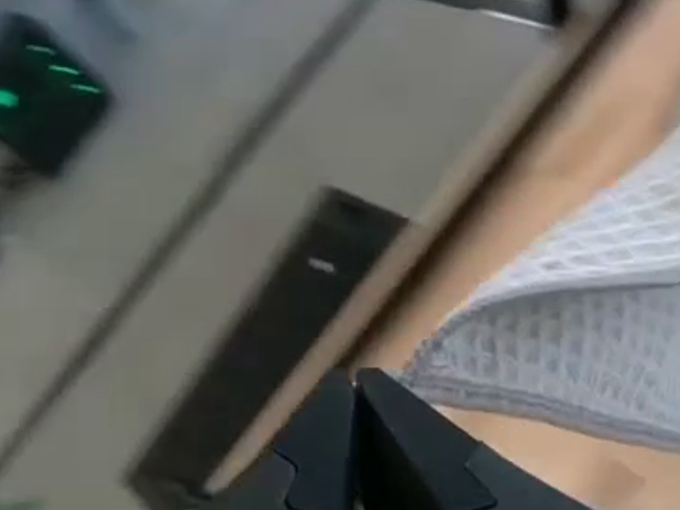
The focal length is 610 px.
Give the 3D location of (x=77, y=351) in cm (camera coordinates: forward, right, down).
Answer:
(200.9, -90.5, 33.2)

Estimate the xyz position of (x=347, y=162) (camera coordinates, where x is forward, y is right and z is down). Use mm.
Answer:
(1847, 18, -276)

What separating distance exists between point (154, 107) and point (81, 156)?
40.4 centimetres

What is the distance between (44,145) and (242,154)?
101.3 centimetres

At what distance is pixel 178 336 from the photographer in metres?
1.826

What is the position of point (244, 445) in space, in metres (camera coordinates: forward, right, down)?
(0.542, -0.088, 0.174)

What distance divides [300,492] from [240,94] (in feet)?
7.563

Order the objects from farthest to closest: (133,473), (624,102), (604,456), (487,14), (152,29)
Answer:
(152,29), (487,14), (133,473), (624,102), (604,456)

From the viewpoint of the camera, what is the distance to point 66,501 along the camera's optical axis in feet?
5.681

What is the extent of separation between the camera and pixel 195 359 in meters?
1.755

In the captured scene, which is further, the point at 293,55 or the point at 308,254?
the point at 293,55

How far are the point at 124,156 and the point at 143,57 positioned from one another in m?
0.573

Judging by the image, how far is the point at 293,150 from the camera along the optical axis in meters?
1.980

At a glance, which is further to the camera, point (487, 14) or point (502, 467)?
point (487, 14)

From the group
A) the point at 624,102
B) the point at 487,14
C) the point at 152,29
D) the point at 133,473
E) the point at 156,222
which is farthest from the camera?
the point at 152,29

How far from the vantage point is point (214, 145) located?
2181mm

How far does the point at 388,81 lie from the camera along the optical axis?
193.0 centimetres

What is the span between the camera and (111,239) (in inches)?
86.78

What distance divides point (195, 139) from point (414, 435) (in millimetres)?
2290

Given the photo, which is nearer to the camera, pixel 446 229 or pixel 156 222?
pixel 446 229

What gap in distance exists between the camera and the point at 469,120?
1714 millimetres

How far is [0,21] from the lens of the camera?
7.571ft

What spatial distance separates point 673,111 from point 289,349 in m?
0.577
